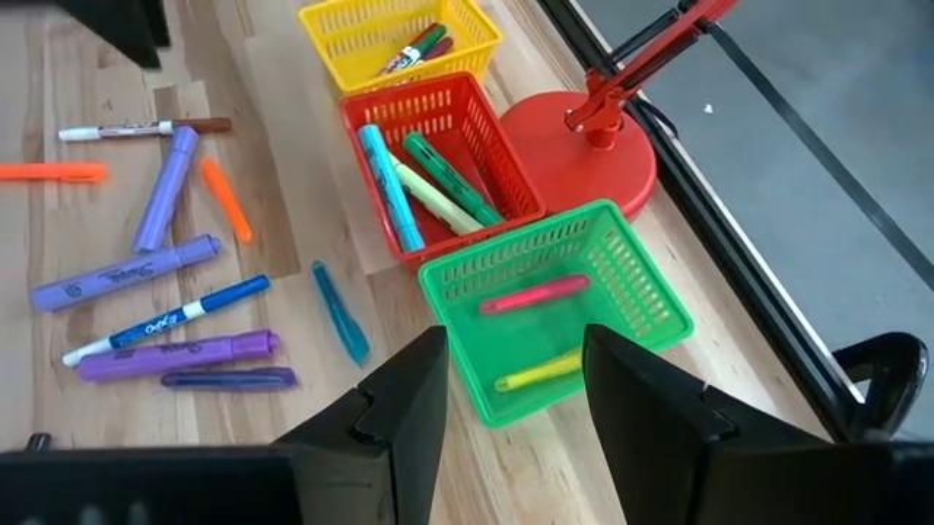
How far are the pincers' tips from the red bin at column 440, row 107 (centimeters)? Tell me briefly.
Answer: approx 34 cm
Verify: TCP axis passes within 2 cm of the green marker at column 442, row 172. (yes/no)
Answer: no
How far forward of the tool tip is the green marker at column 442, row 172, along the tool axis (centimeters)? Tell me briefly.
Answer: Estimated 30 cm.
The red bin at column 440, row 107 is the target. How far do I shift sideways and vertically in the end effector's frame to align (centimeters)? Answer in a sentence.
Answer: You'd move 4 cm left and 4 cm up.
